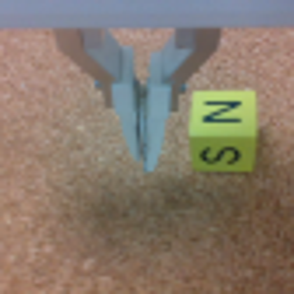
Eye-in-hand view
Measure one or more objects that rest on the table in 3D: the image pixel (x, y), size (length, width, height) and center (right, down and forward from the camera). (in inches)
1. yellow letter cube: [222, 124], [1.6, 1.5, 1.3], [1.8, -0.4, 8.3] in

